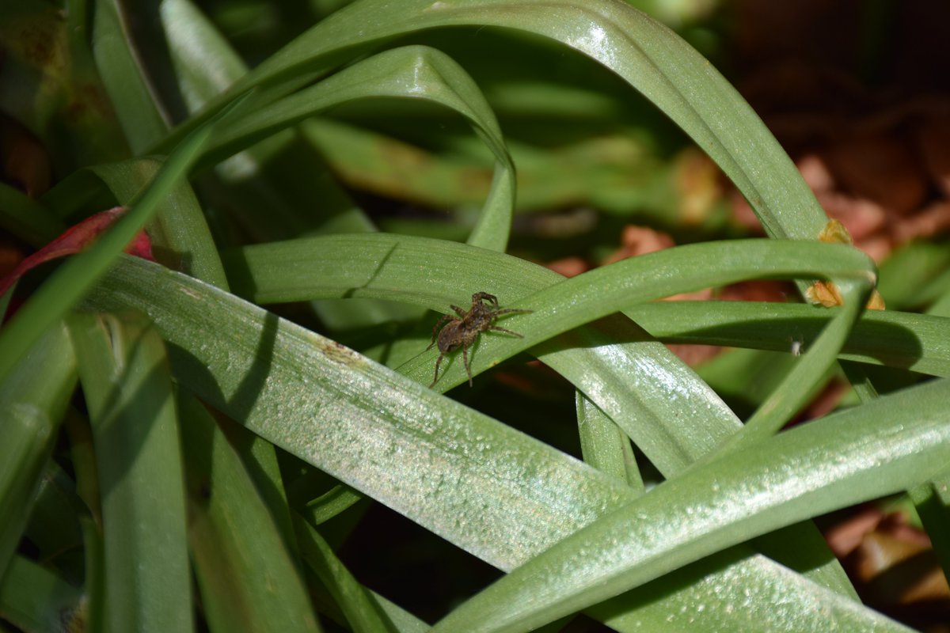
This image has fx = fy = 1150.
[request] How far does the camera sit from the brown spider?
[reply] 22.6 cm
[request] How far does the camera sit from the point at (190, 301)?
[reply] 21.7 cm
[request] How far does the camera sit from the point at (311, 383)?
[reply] 21.4 cm
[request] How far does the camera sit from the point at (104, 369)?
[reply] 19.7 cm
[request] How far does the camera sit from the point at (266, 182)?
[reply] 29.8 cm
